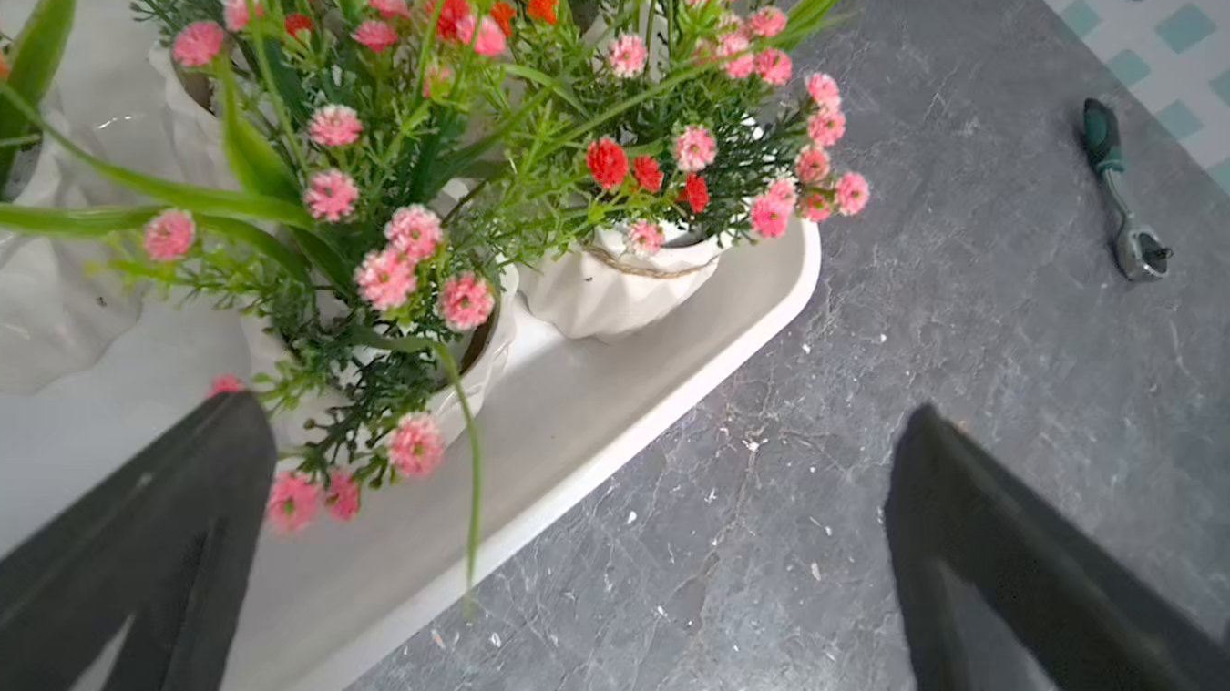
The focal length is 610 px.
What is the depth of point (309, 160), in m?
0.14
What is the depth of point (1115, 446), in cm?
35.8
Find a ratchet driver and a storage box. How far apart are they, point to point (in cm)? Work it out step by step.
Ratchet driver: at (1110, 171), depth ≈ 47.2 cm
Storage box: at (600, 448), depth ≈ 22.3 cm
Difference in the image plane ≈ 44.2 cm
Depth difference = 47.2 − 22.3 = 24.9 cm
Total distance = √(difference in the image plane² + depth difference²) = √(44.2² + 24.9²) = 50.7 cm
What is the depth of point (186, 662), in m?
0.08
